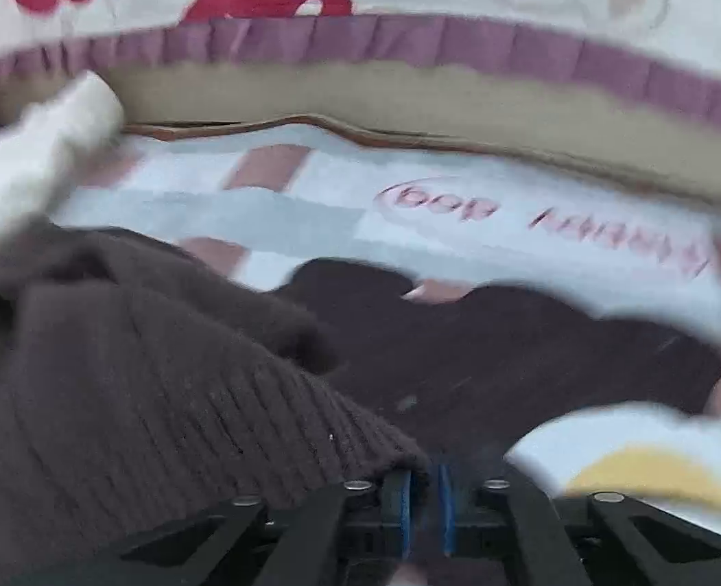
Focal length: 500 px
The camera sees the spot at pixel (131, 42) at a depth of 493 millimeters.
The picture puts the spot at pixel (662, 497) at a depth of 206 millimeters.
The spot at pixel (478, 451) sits 235 millimeters from the camera.
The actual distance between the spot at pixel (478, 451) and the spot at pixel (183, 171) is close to 393 millimeters.
